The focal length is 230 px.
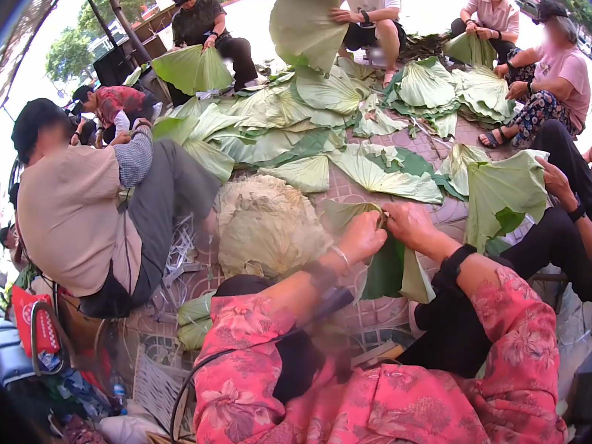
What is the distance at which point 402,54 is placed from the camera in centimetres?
110.2

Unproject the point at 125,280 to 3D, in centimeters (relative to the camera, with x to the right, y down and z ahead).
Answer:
(-45.2, 15.7, 47.1)

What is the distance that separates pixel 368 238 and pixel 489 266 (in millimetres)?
201

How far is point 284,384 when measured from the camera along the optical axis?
0.701m

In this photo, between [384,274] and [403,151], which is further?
[403,151]

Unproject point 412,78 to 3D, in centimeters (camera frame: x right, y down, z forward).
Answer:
(59.3, -73.9, 90.5)

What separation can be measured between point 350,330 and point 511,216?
0.648 meters

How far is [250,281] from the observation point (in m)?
0.365

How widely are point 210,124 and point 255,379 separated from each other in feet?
2.973

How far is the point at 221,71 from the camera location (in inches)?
44.08

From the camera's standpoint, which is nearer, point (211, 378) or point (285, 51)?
point (211, 378)

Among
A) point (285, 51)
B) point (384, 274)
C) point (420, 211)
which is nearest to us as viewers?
point (420, 211)

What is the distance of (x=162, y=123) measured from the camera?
72.6 centimetres

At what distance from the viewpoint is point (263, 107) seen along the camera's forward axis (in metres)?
1.022

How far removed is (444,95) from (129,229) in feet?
4.669

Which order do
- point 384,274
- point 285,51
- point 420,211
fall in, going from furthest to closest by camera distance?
point 285,51, point 384,274, point 420,211

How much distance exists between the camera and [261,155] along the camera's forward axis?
1011mm

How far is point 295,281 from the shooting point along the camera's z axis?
0.318 meters

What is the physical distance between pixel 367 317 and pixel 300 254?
12.07 inches

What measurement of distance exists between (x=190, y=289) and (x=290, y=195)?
562mm

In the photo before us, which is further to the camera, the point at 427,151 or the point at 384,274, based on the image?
the point at 427,151

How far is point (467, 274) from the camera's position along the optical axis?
26.2 centimetres

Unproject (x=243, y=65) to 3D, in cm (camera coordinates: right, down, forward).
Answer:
(-34.8, -98.8, 119.1)
